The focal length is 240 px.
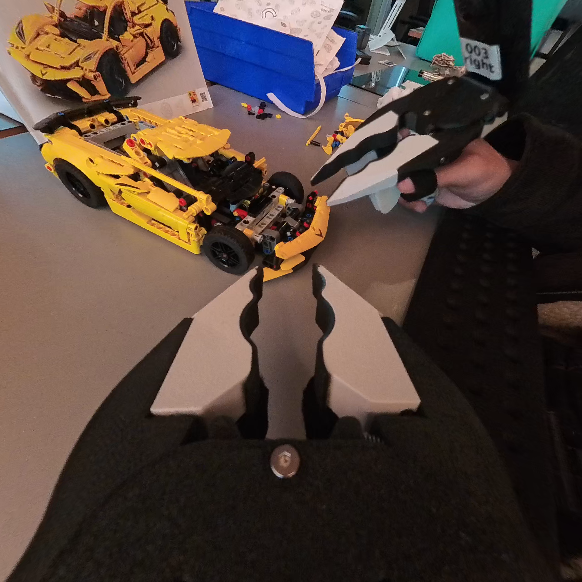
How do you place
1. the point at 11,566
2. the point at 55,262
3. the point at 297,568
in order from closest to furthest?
the point at 297,568, the point at 11,566, the point at 55,262

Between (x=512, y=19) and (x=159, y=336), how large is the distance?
322 mm

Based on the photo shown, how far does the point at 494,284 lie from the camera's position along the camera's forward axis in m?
0.226

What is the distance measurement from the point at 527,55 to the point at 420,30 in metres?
2.752

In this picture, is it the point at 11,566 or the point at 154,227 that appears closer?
the point at 11,566

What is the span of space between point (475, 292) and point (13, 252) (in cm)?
39.3

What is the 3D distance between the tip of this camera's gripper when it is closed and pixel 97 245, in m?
0.186

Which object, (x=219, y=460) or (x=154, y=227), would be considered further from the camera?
(x=154, y=227)

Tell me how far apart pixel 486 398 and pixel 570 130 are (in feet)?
3.890

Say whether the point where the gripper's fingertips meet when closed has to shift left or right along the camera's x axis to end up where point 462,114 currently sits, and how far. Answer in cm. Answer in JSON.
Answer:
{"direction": "right", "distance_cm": 14.3}

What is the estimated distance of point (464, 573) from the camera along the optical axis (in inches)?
1.46

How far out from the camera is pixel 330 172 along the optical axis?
9.86 inches

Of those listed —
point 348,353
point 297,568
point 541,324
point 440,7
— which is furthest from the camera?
point 440,7

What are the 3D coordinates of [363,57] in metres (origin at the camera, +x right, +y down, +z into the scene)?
(0.240, -0.769, 0.803)

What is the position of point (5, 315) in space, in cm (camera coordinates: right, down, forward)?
(-19.8, 1.7, 17.0)

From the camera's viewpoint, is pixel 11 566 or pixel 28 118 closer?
pixel 11 566

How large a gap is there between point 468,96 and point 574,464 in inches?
11.06

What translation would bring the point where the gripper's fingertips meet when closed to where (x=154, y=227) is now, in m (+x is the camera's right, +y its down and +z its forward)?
(-0.123, -0.043, 0.068)

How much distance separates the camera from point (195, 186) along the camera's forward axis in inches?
8.83

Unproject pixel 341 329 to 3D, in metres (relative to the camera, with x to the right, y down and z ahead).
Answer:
(0.018, 0.014, 0.089)

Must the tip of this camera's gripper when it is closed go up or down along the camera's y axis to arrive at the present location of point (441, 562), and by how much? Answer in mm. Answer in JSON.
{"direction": "down", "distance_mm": 57}

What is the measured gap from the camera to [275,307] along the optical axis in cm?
20.4

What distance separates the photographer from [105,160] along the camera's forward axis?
206 millimetres

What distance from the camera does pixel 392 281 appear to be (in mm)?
240

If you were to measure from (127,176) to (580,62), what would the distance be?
55.54 inches

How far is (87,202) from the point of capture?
23.9 cm

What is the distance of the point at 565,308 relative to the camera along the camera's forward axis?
0.729 feet
